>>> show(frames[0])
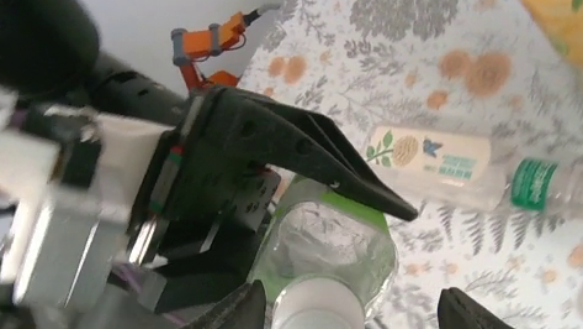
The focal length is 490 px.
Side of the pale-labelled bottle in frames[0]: right.
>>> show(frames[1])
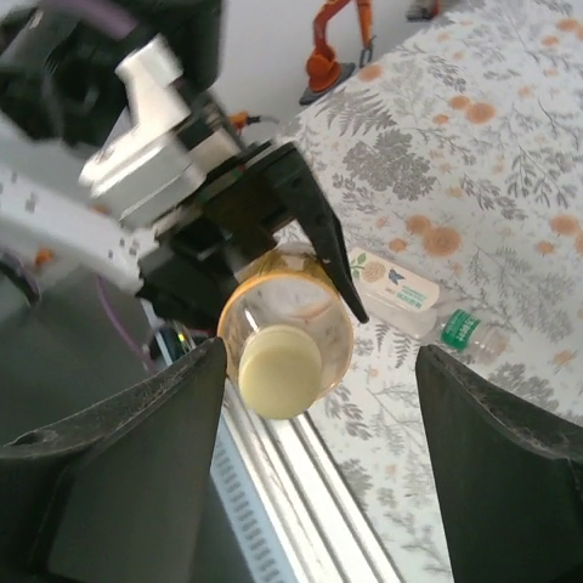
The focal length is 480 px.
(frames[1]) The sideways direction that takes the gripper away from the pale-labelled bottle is left.
